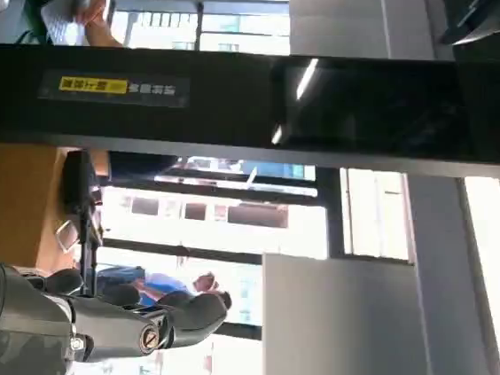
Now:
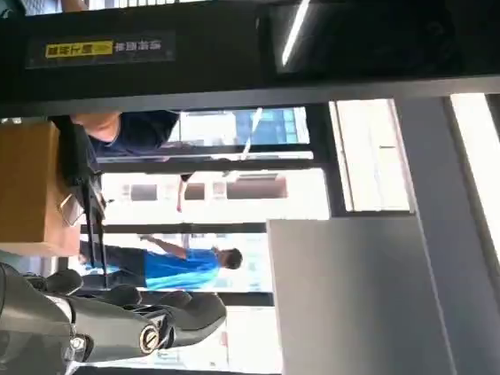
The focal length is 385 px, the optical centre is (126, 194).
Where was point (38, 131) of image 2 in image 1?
[45, 152]
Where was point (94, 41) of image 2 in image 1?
[109, 79]
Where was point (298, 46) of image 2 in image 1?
[308, 109]
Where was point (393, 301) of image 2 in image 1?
[382, 350]
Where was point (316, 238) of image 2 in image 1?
[311, 277]
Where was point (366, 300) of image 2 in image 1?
[355, 346]
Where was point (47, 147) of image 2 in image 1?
[51, 173]
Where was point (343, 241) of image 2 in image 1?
[338, 284]
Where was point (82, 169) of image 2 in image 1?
[83, 198]
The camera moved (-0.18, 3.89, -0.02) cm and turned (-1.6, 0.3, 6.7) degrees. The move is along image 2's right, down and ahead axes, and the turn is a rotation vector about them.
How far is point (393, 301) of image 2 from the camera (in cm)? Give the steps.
In image 1: (382, 350)
Lens distortion: small
Corrected for the turn = (382, 350) rotated by (1.6, -0.3, -6.7) degrees = (392, 307)
Parallax in y = 307 - 301 = 6 px, too small to triangulate
Depth by eye ≈ 238.7 cm
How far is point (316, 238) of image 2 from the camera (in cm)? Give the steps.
In image 1: (311, 277)
Lens distortion: small
Corrected for the turn = (311, 277) rotated by (1.6, -0.3, -6.7) degrees = (315, 244)
Parallax in y = 244 - 238 = 6 px, too small to triangulate
Depth by eye ≈ 258.3 cm
